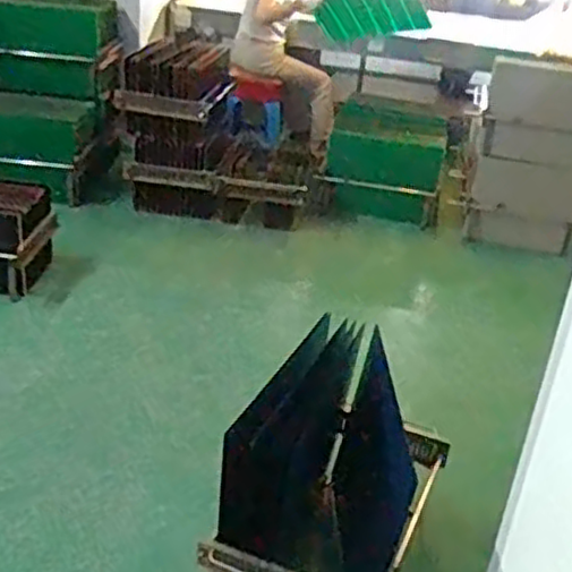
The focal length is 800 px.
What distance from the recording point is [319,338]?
190.3 centimetres

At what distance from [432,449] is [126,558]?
81.9 cm

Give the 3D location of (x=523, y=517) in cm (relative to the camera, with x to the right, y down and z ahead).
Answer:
(44.5, 43.3, 148.0)

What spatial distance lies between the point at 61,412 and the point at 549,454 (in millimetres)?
1567

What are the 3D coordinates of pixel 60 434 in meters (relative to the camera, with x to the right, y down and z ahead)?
(-0.672, 0.443, 2.375)

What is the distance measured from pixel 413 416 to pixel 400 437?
1.377ft

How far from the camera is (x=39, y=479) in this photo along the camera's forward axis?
7.126 feet

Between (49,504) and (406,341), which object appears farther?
(406,341)

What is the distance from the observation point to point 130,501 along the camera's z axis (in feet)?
6.966

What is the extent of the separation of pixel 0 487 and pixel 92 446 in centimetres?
28.2

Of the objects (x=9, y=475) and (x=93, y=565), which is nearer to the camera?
(x=93, y=565)

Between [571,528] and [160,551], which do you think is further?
[160,551]

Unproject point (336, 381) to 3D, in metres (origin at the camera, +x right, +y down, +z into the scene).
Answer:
(0.131, 0.245, 2.044)

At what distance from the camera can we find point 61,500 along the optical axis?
2.106 m

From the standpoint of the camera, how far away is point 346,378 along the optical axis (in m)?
2.038

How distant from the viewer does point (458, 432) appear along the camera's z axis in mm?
2484

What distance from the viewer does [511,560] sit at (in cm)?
149.9

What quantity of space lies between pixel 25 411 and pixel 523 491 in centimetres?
159.2

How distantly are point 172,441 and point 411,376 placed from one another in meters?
0.784

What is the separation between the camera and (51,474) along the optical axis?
2.206m

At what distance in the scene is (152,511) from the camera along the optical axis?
6.845 feet

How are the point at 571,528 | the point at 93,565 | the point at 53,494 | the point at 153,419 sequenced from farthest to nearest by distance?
the point at 153,419
the point at 53,494
the point at 93,565
the point at 571,528

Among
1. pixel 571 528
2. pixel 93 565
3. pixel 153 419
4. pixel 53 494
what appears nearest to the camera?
pixel 571 528
